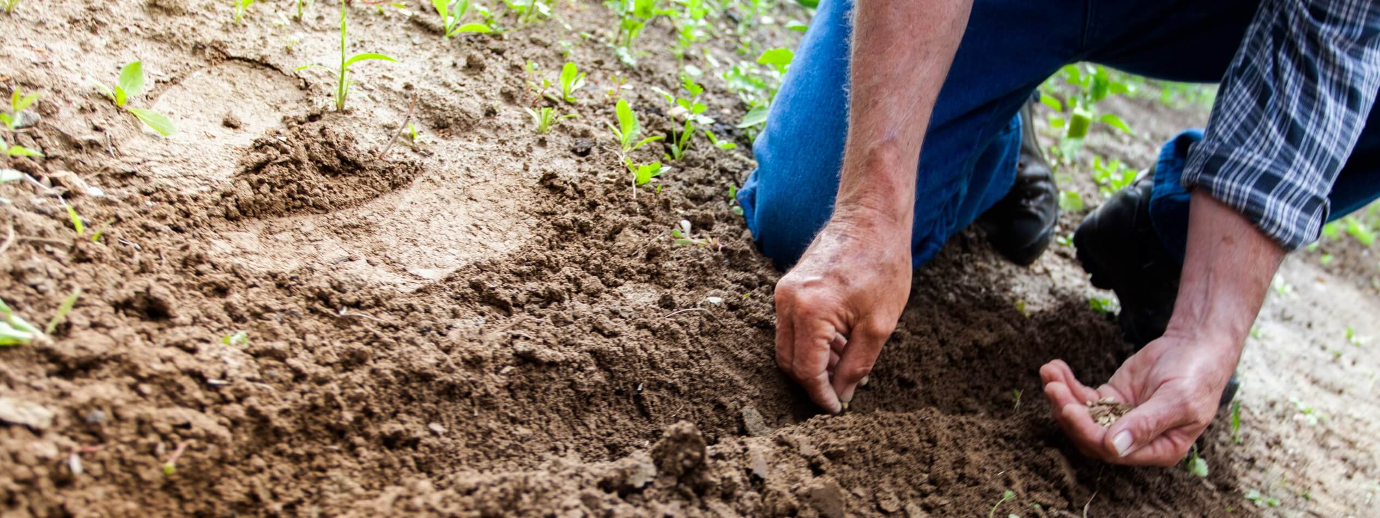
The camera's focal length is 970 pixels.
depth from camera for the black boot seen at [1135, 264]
approx. 75.7 centimeters
